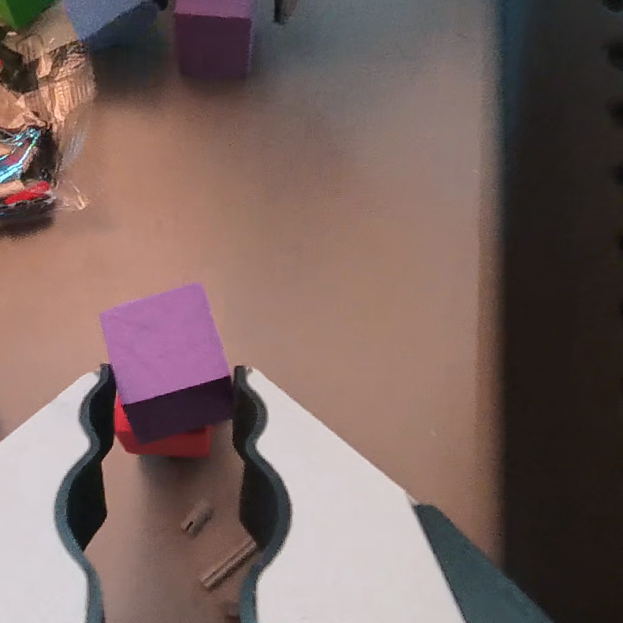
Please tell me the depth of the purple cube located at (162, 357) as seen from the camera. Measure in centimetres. 13.6
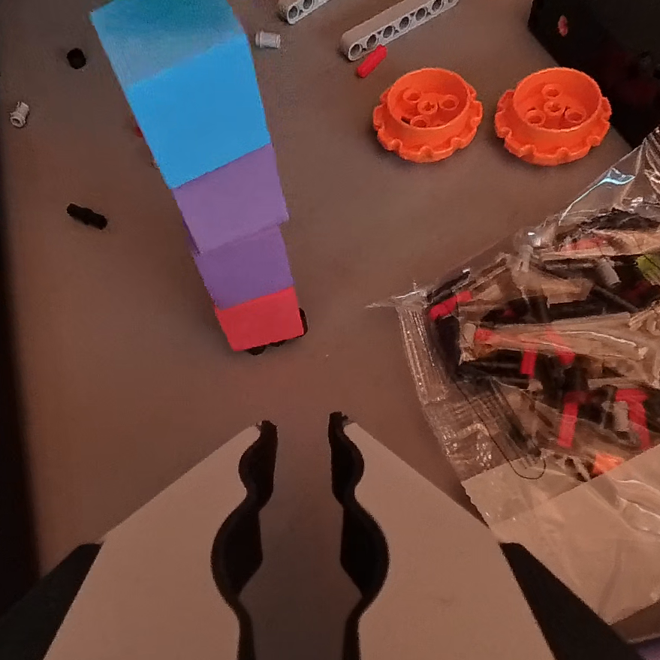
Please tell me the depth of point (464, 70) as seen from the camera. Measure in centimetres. 28.3
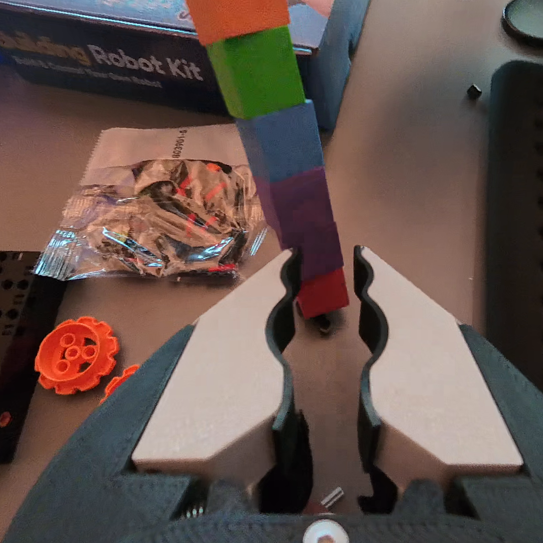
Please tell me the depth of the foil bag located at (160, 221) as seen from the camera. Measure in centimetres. 23.8
